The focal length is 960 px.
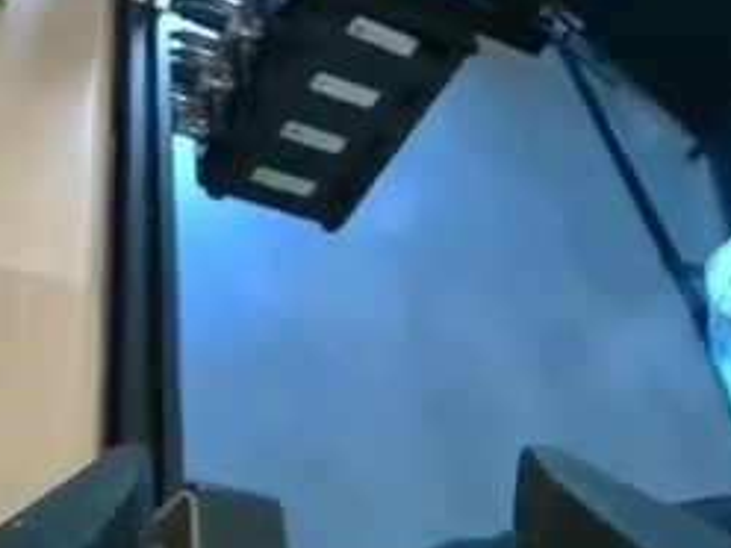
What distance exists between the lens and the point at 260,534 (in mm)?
226

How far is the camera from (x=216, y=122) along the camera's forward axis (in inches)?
25.99

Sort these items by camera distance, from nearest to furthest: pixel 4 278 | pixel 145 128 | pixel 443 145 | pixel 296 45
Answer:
1. pixel 4 278
2. pixel 145 128
3. pixel 296 45
4. pixel 443 145

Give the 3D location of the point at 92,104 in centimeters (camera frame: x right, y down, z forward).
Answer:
(-11.6, -7.1, 39.4)

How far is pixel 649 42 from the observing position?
3053 mm

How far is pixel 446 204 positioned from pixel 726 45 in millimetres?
1267

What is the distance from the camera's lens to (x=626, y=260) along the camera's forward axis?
2438mm

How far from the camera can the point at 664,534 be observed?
84mm

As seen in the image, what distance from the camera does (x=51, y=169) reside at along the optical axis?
354 millimetres

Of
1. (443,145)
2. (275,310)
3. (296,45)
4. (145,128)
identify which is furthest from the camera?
(443,145)

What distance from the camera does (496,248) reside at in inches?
84.74

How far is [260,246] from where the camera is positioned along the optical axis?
5.693ft

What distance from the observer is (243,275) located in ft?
5.44

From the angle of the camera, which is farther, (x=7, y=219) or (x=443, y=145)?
(x=443, y=145)

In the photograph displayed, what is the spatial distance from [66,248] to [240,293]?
1297mm

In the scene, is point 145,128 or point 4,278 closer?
point 4,278

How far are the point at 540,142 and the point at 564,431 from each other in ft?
3.35

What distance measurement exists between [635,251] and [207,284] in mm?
1289

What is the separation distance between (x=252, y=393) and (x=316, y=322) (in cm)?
23.2

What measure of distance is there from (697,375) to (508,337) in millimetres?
555

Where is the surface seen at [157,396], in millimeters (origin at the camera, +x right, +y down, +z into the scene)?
(-69, 40, 307)

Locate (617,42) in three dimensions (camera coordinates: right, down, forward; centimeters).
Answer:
(76.1, -71.0, 309.7)

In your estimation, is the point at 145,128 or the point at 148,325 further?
the point at 145,128
